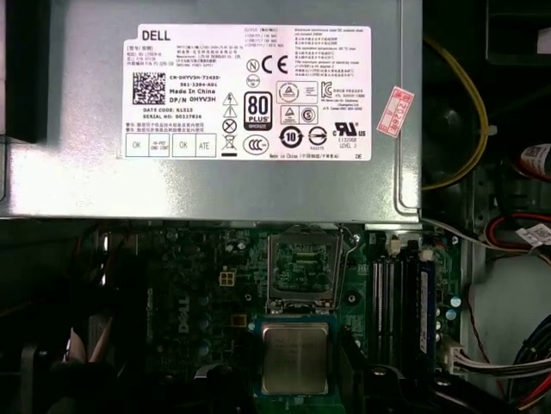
foreground pick, pixel x=142, y=282 vs the cpu near x=294, y=358: The cpu near x=294, y=358.
the open socket near x=301, y=263 depth: 24.8 cm.
greater camera distance (the silver power supply near x=216, y=103, the green motherboard near x=199, y=293): The green motherboard.
pixel x=314, y=65 depth from viewpoint: 10.6 cm.
